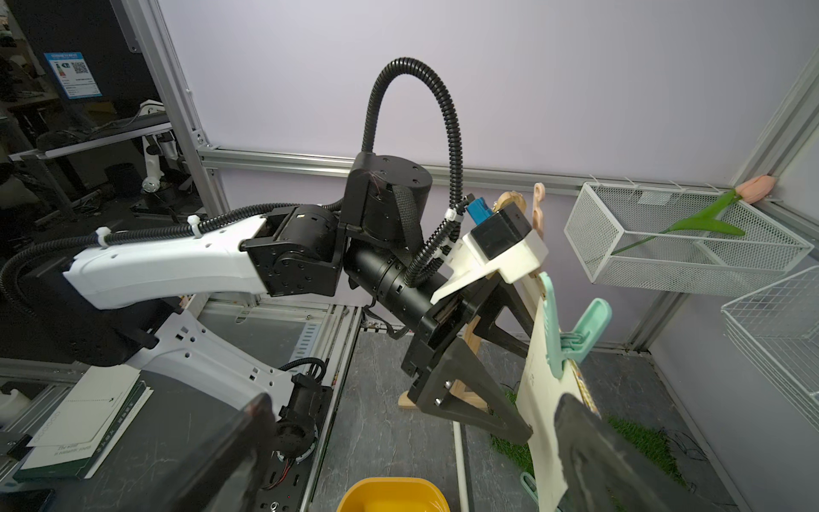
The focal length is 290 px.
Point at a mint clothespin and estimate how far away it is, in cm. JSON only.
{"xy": [567, 345], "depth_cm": 17.1}
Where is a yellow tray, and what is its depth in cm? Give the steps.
Position in the image: (376, 495)
Opposite edges: (345, 494), (442, 494)
Size in pixels = 442 - 345 = 97 px
Real size ~ 14.2 cm
Distance = focal length * real size / size in pixels = 290 * 14.2 / 97 = 42.5 cm
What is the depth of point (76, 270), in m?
0.249
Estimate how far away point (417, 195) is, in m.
0.206
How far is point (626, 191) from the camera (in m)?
0.513
